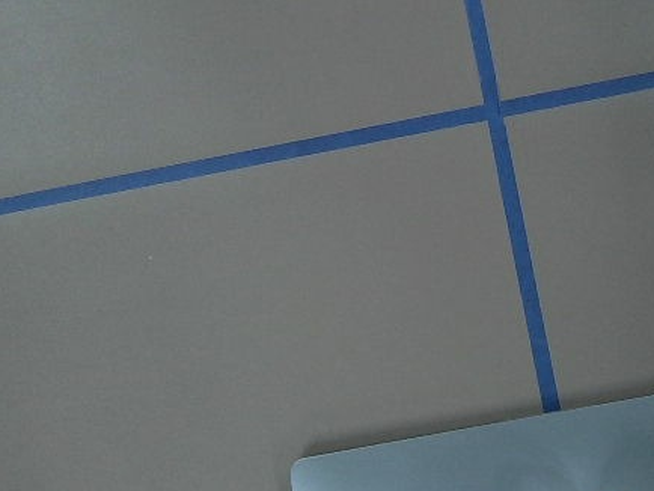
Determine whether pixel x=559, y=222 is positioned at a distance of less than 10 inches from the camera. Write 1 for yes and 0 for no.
0

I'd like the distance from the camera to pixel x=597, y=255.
about 15.7 inches

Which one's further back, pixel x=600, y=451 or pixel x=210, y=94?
pixel x=210, y=94

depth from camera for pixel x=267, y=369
about 16.5 inches

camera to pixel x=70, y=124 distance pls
about 17.8 inches

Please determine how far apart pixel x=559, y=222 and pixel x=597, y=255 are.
about 1.2 inches

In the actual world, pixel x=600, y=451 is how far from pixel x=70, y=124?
about 14.7 inches

